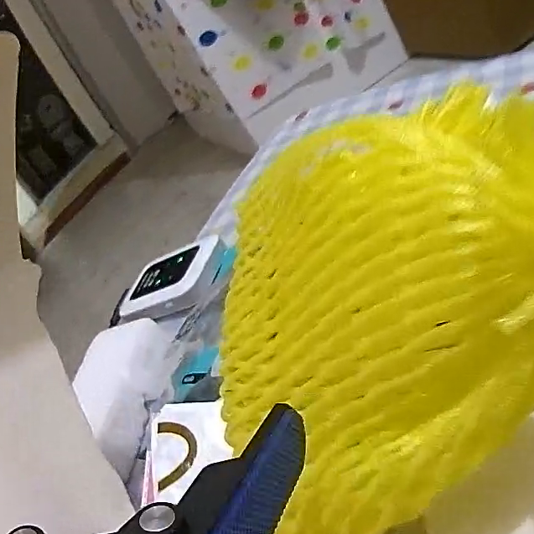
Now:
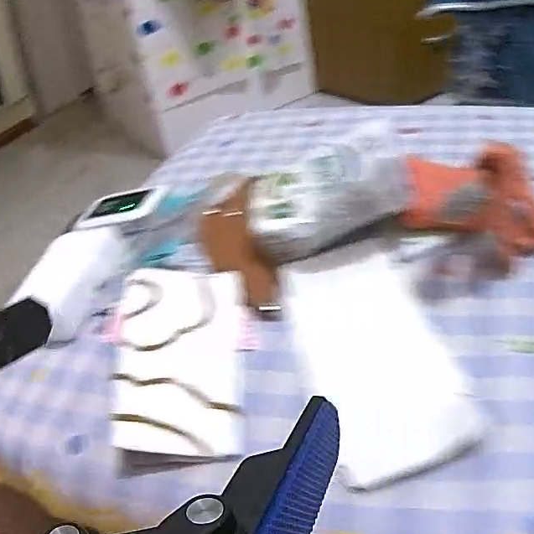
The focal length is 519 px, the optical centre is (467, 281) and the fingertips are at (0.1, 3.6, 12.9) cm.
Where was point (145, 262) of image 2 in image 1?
[180, 387]
